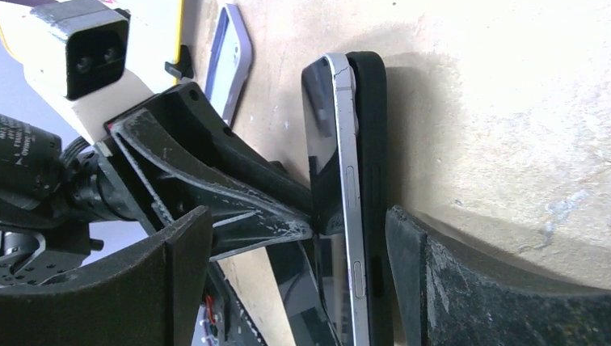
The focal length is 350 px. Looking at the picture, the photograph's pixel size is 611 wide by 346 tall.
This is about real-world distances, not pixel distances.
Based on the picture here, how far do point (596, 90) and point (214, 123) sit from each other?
0.191m

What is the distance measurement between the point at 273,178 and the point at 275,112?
7.5cm

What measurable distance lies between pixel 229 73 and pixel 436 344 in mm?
315

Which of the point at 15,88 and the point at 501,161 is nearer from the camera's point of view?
the point at 501,161

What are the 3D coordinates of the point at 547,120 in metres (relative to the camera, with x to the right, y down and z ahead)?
(0.074, -0.016, 0.107)

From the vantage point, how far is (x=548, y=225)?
0.360ft

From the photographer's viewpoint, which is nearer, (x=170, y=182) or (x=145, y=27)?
(x=170, y=182)

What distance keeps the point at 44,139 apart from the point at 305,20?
7.35 inches

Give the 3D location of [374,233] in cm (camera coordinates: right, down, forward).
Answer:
(3.0, 2.6, 15.4)

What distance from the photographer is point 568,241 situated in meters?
0.105

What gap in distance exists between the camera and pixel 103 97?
0.198 metres

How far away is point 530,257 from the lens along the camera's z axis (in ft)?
0.380

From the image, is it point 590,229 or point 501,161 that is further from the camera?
point 501,161

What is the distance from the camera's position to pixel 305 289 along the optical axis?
24.5 centimetres

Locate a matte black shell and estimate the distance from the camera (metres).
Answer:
(374, 140), 0.148 metres

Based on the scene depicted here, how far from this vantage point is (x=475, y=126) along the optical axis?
128 mm

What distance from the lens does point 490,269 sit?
8.1 cm

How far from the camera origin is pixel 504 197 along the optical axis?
0.398 feet
